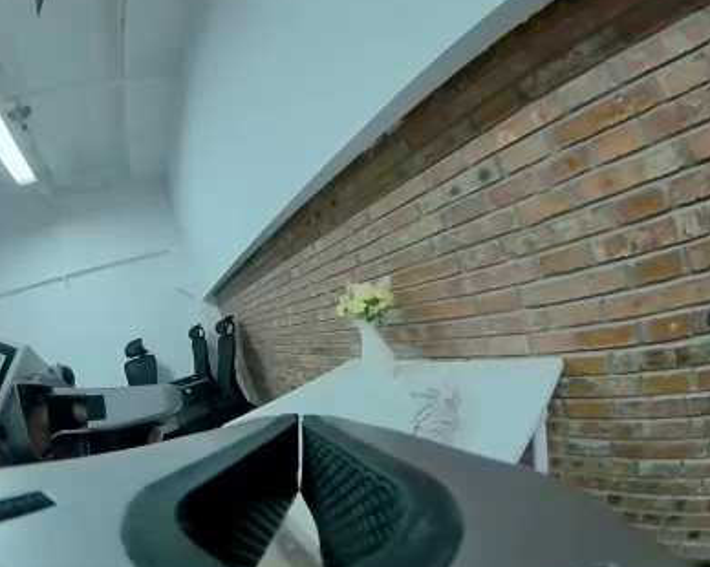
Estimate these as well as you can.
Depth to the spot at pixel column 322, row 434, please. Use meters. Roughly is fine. 0.09 m
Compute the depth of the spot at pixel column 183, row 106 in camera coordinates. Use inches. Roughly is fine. 65 in
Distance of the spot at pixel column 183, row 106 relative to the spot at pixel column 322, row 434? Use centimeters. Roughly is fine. 247 cm
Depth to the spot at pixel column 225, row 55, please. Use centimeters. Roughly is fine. 100 cm
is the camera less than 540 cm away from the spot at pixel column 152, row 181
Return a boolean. true
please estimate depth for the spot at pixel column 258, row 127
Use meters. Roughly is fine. 0.97 m
